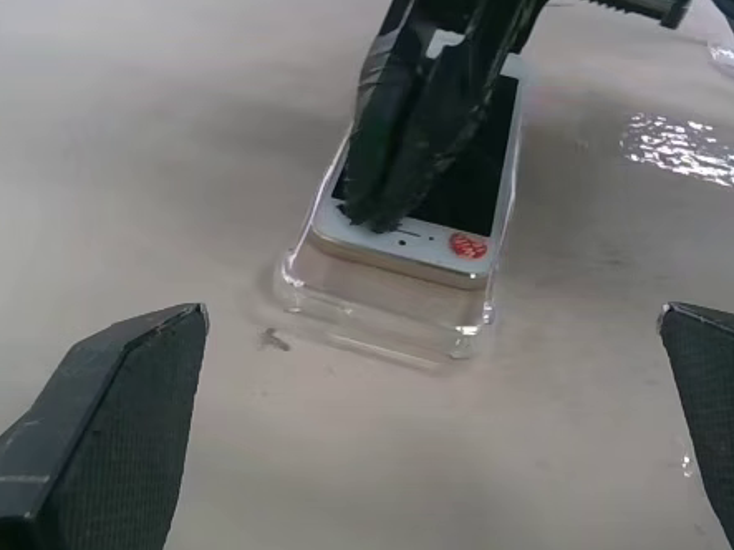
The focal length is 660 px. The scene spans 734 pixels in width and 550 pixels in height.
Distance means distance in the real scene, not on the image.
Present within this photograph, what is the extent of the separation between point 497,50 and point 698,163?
0.414 feet

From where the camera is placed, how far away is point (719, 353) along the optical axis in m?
0.083

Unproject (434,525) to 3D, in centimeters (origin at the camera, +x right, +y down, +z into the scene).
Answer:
(1.4, 5.1, 12.9)

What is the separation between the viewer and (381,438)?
14.6 cm

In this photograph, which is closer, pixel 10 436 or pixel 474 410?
pixel 10 436

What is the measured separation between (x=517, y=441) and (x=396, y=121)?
0.089m

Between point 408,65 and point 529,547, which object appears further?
point 408,65

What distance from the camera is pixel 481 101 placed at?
0.176 metres

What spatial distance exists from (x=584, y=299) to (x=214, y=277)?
0.105 metres

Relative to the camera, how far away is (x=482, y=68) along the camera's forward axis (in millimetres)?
174

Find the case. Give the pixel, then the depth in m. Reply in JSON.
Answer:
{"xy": [386, 327], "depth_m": 0.172}

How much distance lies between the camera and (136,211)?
19.1cm

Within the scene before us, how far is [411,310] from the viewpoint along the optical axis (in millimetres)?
177

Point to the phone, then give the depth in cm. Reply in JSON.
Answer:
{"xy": [410, 241], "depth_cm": 18.4}

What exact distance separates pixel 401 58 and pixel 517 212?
65 mm

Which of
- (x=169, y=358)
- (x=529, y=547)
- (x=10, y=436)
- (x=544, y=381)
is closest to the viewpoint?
(x=10, y=436)

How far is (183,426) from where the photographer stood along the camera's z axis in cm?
9.0

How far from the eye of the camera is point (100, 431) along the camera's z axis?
0.065 meters

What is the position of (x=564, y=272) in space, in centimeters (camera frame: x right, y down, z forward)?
(5.9, -0.1, 19.6)
